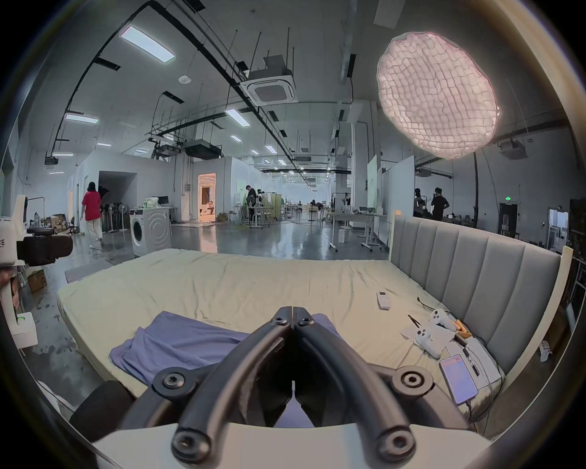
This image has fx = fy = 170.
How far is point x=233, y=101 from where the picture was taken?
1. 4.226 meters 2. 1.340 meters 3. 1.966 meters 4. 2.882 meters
1. 4.226 meters
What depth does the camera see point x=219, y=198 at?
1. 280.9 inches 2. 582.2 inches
1. 280.9 inches
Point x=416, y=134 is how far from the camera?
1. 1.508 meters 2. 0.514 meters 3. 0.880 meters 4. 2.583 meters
3. 0.880 meters
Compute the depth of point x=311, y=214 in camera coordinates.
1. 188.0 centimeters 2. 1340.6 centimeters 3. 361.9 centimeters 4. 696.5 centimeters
4. 696.5 centimeters
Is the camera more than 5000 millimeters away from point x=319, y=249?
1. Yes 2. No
2. No
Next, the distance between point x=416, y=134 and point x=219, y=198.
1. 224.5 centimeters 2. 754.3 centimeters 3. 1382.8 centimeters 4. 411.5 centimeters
2. 754.3 centimeters
